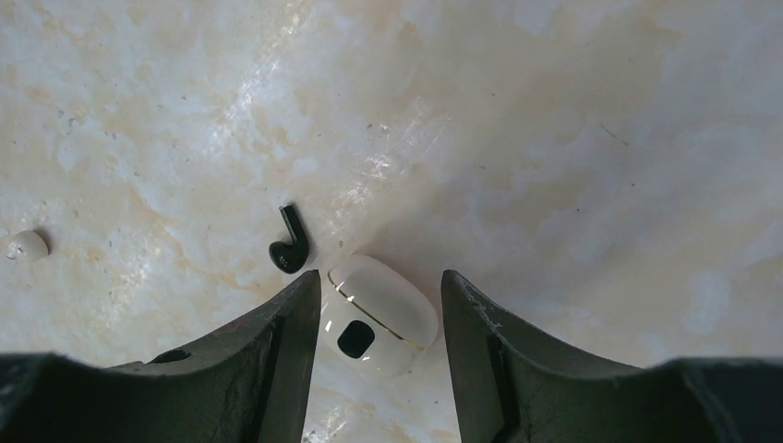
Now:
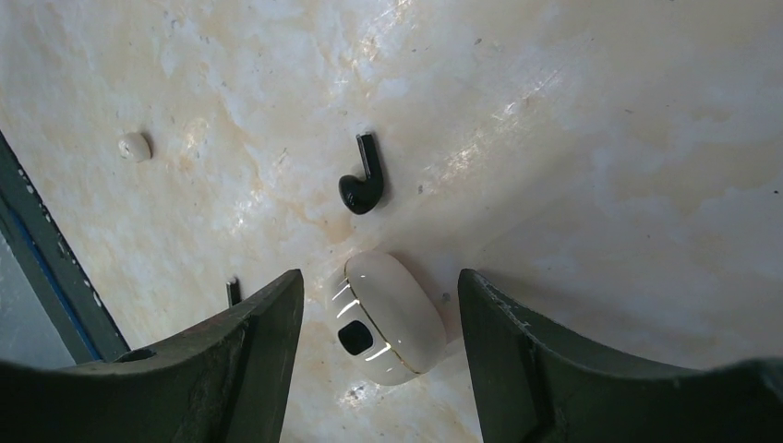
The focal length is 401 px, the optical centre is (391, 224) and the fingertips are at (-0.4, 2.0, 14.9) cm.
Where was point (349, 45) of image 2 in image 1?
[262, 134]
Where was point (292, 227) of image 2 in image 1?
[224, 296]
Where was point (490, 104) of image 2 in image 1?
[386, 172]
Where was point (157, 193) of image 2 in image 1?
[58, 289]
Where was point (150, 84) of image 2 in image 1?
[43, 180]
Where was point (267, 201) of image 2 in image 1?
[195, 277]
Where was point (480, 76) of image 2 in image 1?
[375, 151]
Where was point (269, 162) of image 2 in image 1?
[193, 241]
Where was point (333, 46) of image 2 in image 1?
[247, 135]
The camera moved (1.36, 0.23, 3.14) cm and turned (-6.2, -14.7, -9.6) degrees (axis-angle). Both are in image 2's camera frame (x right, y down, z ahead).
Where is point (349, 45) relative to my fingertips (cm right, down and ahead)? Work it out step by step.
In image 1: (262, 134)
Lens distortion: small
Corrected for the turn = (262, 134) rotated by (6.2, 14.7, 9.6) degrees = (386, 80)
Shift in x = 386 - 349 = 37 px
Pixels from centre = 386 - 391 = -5 px
Depth = (focal length · move right - pixels from centre · move ahead) / shift = (401 · 1.36 - (-5) · 3.14) / 37 = (545.36 - (-15.7)) / 37 = 561.06 / 37 = 15.2 cm
Right of the camera = (x - centre x) · depth / focal length = (349 - 391) · 15.2 / 401 = -1.6 cm
Down from the camera = (y - centre y) · depth / focal length = (45 - 224) · 15.2 / 401 = -6.8 cm
From the fingertips = (right, down, depth) - fingertips = (-1.6, -6.8, 15.2) - (-0.4, 2.0, 14.9) = (-1.2, -8.8, 0.3) cm
Between the fingers? no
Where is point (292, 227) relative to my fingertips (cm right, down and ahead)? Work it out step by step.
In image 1: (224, 296)
Lens distortion: small
Corrected for the turn = (224, 296) rotated by (6.2, 14.7, 9.6) degrees = (331, 230)
Shift in x = 331 - 292 = 39 px
Pixels from centre = 331 - 391 = -60 px
Depth = (focal length · move right - pixels from centre · move ahead) / shift = (401 · 1.36 - (-60) · 3.14) / 39 = (545.36 - (-188.4)) / 39 = 733.76 / 39 = 18.8 cm
Right of the camera = (x - centre x) · depth / focal length = (292 - 391) · 18.8 / 401 = -4.6 cm
Down from the camera = (y - centre y) · depth / focal length = (227 - 224) · 18.8 / 401 = 0.1 cm
From the fingertips = (right, down, depth) - fingertips = (-4.6, 0.1, 18.8) - (-0.4, 2.0, 14.9) = (-4.2, -1.9, 3.9) cm
Between the fingers? no
